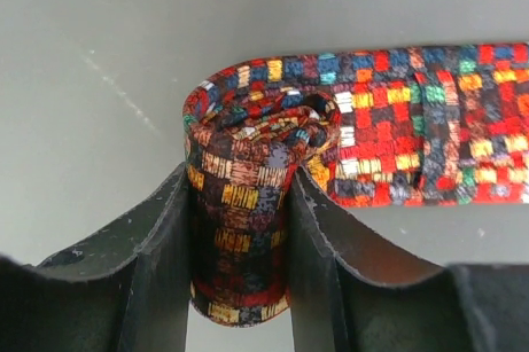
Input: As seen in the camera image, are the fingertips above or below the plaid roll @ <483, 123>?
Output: In the camera image, the fingertips are below the plaid roll @ <483, 123>.
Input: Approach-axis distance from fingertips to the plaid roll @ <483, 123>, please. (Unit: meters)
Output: 0.028 m forward.
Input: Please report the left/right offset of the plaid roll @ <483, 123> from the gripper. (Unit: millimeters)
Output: 93 mm to the right, roughly.
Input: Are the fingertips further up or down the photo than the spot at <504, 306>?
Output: In the photo, the fingertips appear further up.
